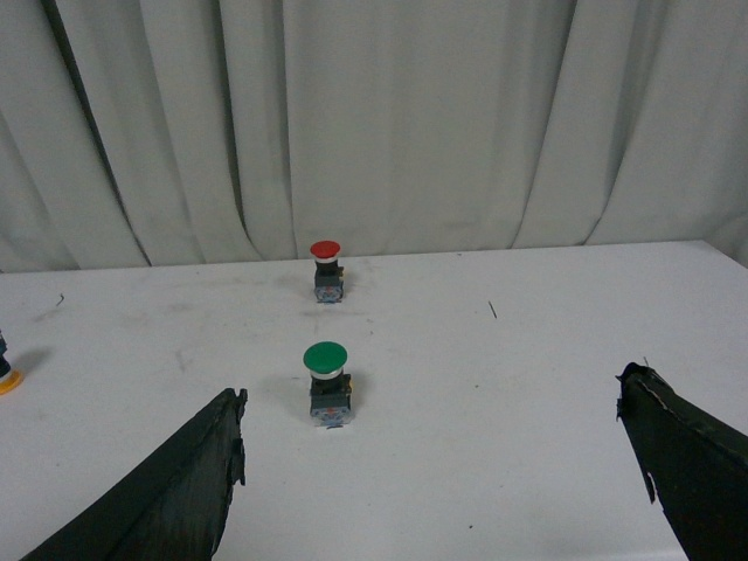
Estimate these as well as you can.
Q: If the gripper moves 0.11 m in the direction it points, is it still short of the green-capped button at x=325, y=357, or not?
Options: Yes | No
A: Yes
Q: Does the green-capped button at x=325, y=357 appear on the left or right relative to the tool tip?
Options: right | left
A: left
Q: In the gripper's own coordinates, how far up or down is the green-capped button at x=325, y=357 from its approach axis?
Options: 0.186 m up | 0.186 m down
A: 0.186 m down
